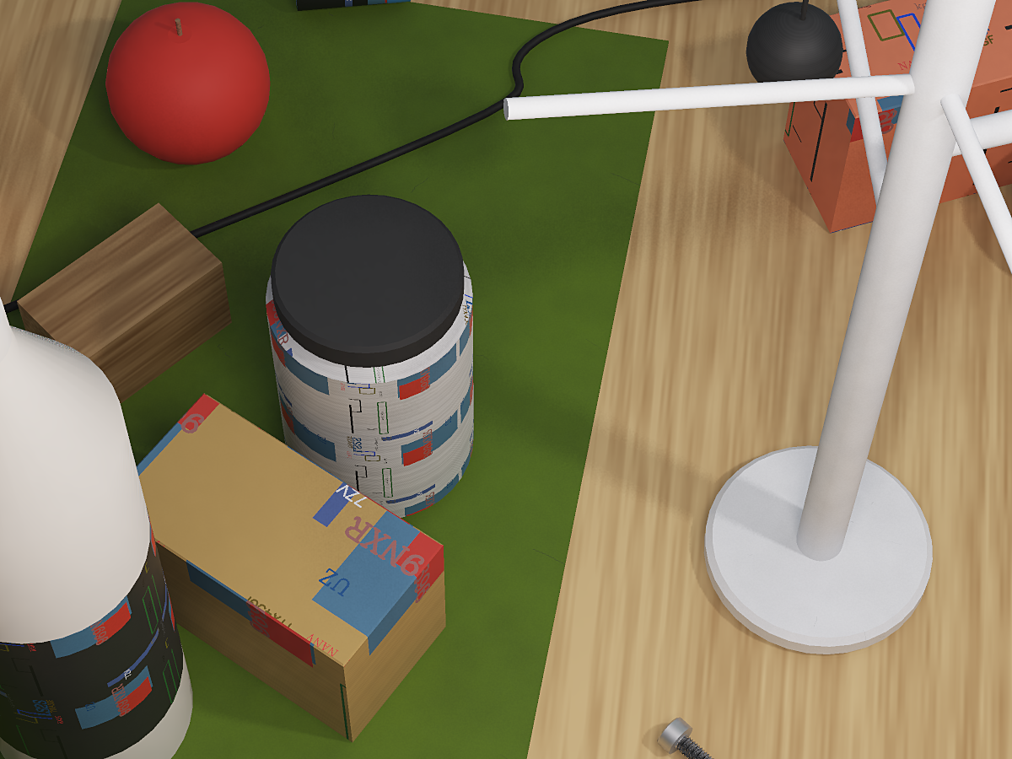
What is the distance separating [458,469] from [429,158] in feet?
0.64

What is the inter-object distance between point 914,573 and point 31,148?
1.631 ft

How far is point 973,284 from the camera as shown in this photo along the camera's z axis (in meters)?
1.14

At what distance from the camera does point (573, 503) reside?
1.07 metres

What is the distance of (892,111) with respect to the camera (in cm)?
108.6

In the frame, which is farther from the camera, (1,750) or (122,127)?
(122,127)

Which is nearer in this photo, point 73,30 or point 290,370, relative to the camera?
point 290,370

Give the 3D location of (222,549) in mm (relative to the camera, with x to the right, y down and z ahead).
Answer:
(-120, 72, 970)

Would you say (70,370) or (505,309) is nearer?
(70,370)

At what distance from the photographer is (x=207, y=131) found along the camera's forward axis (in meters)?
1.13

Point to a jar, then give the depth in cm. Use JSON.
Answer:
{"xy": [375, 348], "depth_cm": 94.7}

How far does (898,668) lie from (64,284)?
0.42 m

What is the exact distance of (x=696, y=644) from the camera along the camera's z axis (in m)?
1.04

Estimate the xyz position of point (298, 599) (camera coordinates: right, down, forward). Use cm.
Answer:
(-8.6, 9.1, 95.7)

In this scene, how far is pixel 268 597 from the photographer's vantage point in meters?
0.96

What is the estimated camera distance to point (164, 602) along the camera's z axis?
3.038 feet

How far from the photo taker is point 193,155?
1142 millimetres

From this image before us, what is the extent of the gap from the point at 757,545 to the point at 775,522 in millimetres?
15

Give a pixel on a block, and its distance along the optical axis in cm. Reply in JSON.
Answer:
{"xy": [134, 301], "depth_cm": 107.0}
